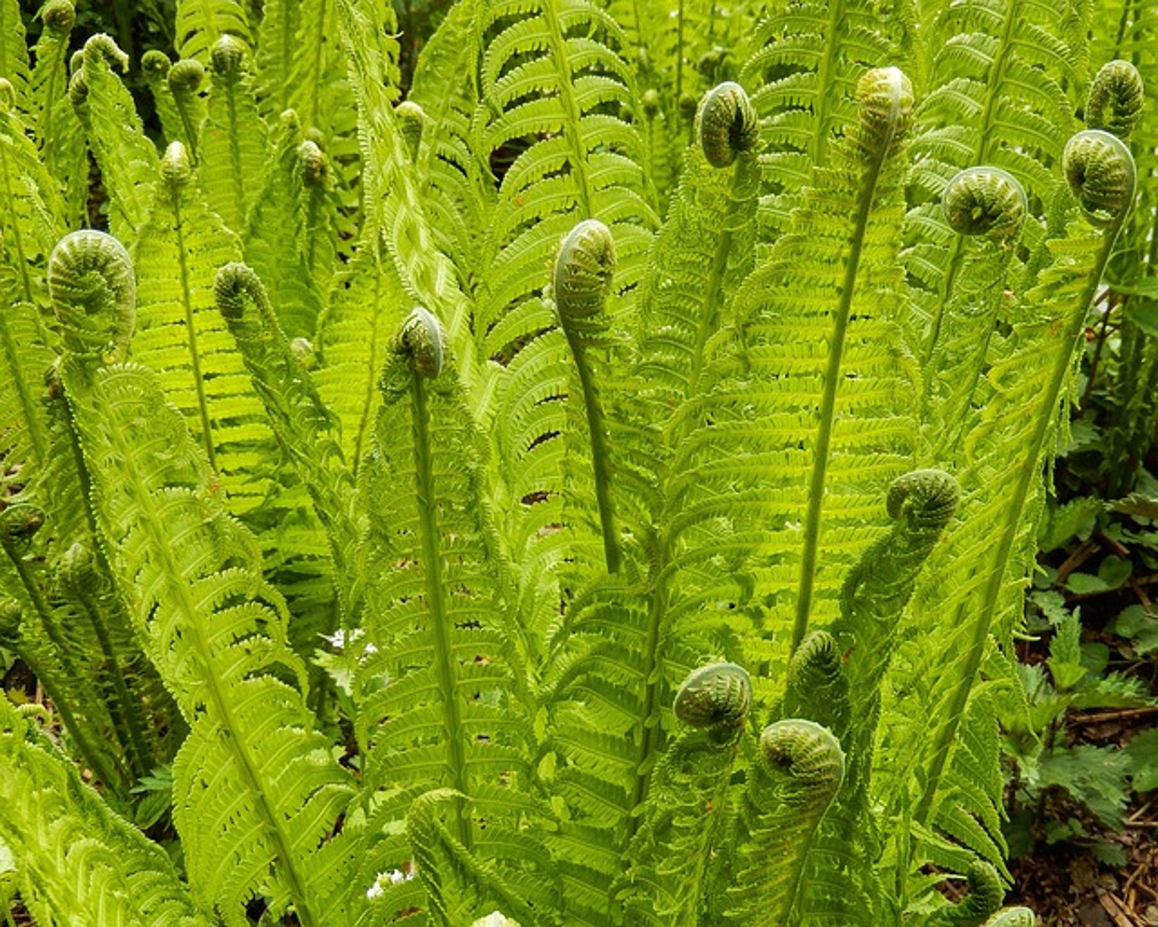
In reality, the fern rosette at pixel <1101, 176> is 1.5 inches wide.
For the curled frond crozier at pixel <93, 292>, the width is 2.0 inches.
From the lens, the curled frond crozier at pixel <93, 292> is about 43.7 inches away.
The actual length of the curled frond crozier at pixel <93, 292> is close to 3.0 inches.
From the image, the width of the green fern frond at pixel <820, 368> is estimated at 4.5 inches.
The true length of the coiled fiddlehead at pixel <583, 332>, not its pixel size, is 8.1 inches.
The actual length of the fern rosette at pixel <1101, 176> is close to 2.2 inches.
